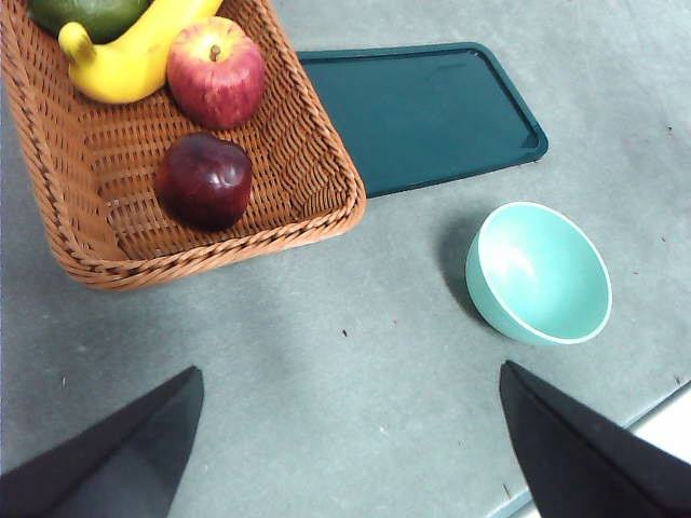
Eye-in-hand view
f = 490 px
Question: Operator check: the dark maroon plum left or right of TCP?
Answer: left

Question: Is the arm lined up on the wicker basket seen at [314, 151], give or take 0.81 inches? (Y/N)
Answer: N

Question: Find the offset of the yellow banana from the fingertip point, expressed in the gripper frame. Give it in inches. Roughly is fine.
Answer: 6 to the left, then 3 up, then 10 forward

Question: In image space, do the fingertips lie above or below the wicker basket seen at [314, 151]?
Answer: below

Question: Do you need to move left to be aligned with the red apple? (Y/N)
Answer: Y

